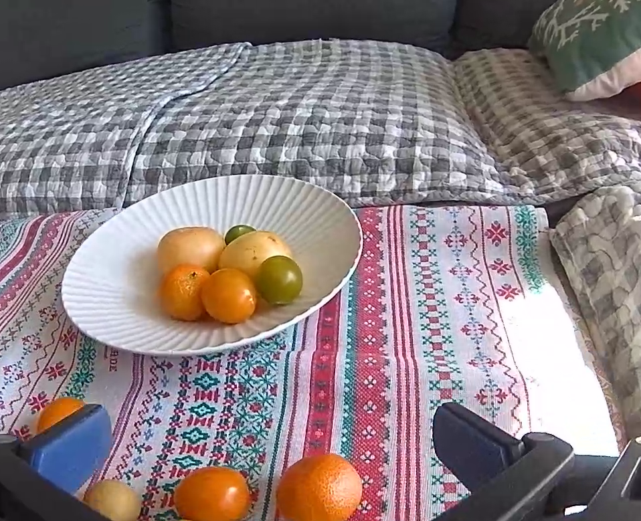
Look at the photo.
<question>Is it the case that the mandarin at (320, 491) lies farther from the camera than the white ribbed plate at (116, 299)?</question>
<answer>No</answer>
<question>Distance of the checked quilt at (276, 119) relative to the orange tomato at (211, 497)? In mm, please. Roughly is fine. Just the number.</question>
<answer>376</answer>
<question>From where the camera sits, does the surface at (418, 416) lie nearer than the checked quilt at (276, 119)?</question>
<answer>Yes</answer>
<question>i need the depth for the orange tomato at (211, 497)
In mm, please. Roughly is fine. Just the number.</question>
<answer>201</answer>
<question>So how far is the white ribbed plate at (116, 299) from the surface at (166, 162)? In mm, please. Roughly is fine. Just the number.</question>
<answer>194</answer>
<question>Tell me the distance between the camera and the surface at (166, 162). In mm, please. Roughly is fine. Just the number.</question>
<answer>473</answer>
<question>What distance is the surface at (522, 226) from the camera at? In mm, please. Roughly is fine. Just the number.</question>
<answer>356</answer>
